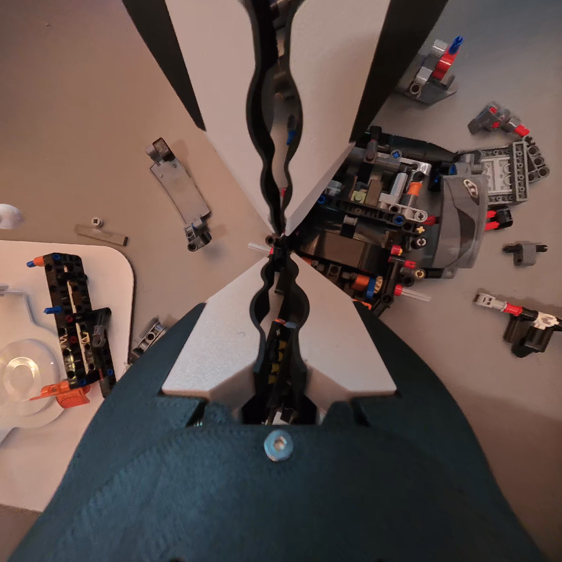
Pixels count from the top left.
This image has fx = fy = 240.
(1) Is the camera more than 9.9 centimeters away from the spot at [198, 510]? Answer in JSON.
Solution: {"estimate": false}
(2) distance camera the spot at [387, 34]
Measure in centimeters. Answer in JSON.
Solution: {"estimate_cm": 6.4}
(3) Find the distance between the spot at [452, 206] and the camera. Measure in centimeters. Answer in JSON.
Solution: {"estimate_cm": 14.0}
